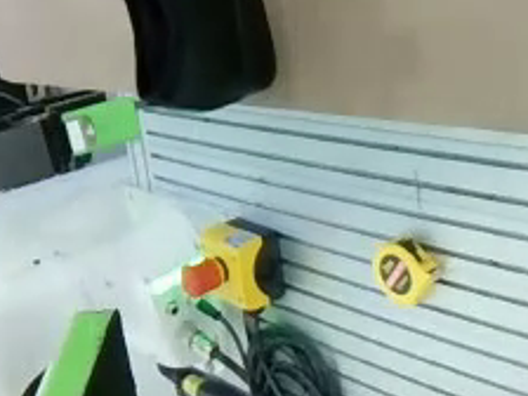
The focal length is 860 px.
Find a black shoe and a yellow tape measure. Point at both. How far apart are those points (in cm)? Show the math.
Black shoe: at (203, 41), depth ~ 57.9 cm
Yellow tape measure: at (406, 269), depth ~ 75.2 cm
Offset across the image ~ 24.9 cm
Depth offset = 75.2 - 57.9 = 17.3 cm
Distance = sqrt(offset across the image**2 + depth offset**2) = sqrt(24.9**2 + 17.3**2) = 30.3 cm
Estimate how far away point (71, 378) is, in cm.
12.3
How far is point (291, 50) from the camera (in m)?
0.612
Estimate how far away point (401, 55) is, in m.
0.536
